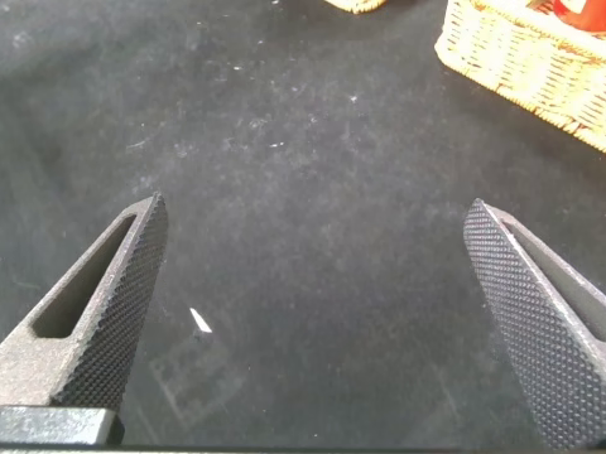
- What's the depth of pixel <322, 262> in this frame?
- ~27.6 centimetres
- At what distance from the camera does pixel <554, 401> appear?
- ~8.9 centimetres
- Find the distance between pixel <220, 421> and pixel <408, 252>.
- ~15.7 centimetres
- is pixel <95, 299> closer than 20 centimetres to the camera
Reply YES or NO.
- YES
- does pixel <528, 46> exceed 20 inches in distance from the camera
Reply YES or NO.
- NO
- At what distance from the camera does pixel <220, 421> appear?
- ~24.0 centimetres
